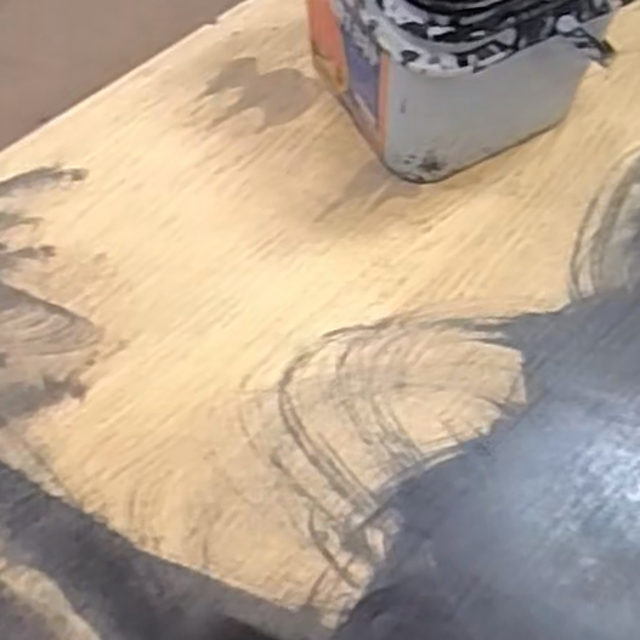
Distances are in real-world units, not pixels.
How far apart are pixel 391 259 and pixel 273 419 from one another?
0.480ft

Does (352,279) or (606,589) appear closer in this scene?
(606,589)

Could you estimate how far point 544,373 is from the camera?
61.6 cm

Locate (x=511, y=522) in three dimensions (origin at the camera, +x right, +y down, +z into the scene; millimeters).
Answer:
(124, 129, 575)

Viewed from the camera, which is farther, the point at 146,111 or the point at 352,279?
the point at 146,111

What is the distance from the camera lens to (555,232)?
0.664 m

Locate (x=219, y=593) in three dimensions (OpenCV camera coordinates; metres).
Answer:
(-0.059, 0.163, 0.561)

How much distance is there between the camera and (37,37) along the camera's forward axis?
1.625m

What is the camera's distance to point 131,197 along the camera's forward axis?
68.0 cm

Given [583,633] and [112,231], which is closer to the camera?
[583,633]

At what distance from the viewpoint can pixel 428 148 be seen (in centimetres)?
63.6

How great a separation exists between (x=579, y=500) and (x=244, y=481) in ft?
0.711

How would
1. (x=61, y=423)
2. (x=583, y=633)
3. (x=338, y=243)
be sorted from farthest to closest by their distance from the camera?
(x=338, y=243) → (x=61, y=423) → (x=583, y=633)

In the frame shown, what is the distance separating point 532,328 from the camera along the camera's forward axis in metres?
0.631

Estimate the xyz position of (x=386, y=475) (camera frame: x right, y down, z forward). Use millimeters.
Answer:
(45, 100, 588)

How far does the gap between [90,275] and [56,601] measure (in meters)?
0.218

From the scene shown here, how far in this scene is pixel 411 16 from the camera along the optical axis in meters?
0.511

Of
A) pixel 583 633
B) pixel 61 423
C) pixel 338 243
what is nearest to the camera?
pixel 583 633

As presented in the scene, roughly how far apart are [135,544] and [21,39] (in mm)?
1312

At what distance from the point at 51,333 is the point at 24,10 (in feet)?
4.053

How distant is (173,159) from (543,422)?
0.340m

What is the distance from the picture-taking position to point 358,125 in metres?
0.679

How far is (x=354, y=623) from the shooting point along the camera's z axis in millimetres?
551
